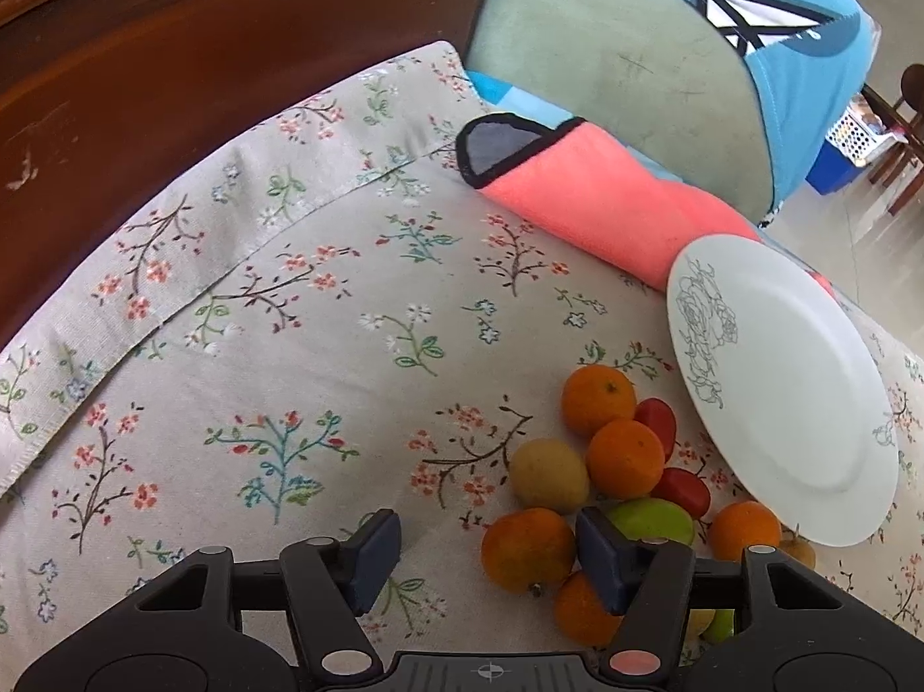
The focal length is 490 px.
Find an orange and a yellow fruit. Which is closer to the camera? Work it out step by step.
Orange: at (599, 393), depth ~ 19.1 cm
Yellow fruit: at (548, 473), depth ~ 17.1 cm
Comparison: 17.1 < 19.1
Closer to the camera: yellow fruit
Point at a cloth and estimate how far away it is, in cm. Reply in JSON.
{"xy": [365, 334], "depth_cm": 20.3}
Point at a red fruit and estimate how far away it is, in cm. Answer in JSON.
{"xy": [676, 485], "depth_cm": 19.0}
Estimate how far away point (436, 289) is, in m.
0.224
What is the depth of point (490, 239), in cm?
25.2
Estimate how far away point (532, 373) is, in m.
0.215
